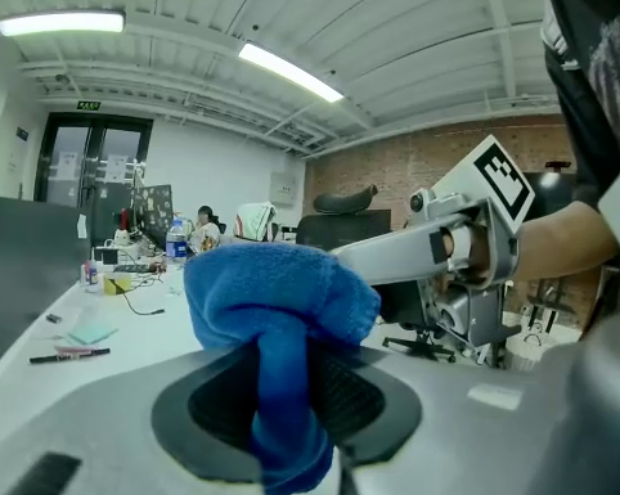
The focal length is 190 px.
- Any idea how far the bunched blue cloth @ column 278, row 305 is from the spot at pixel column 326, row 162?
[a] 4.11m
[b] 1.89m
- a
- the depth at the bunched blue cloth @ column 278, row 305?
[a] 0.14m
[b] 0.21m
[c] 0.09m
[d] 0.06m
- c
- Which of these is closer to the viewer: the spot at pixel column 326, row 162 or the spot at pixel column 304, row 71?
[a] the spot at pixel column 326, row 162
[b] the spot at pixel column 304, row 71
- b
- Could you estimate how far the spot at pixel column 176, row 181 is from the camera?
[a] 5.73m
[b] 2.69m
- b
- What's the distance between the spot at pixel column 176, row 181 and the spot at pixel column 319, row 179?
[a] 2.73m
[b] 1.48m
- a
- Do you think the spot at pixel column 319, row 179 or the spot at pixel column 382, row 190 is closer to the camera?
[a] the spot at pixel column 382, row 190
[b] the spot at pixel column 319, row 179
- a
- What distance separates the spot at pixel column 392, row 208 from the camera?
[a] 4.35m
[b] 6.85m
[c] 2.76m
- c
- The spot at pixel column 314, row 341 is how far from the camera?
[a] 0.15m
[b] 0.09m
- b
